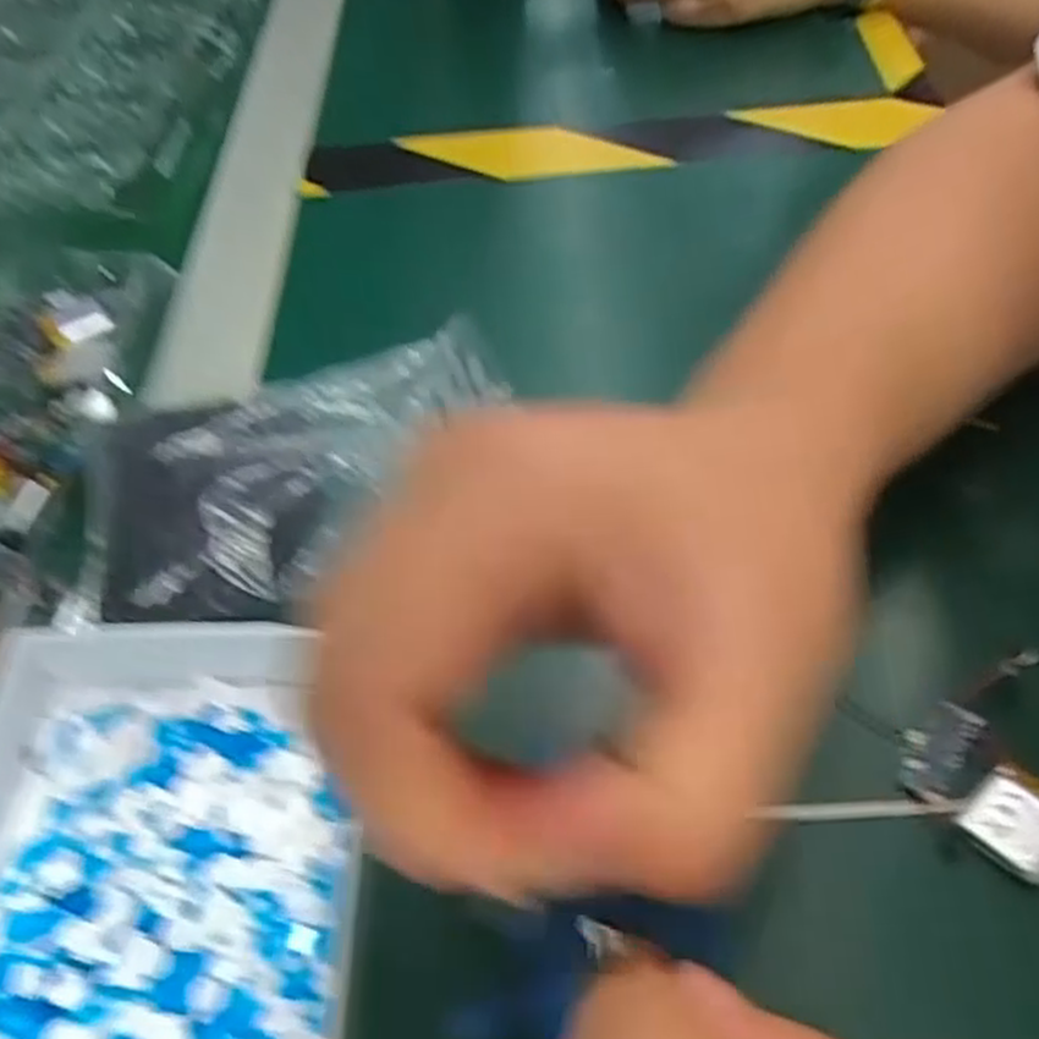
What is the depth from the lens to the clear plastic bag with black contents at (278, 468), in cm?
30.3
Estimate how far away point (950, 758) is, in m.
0.238
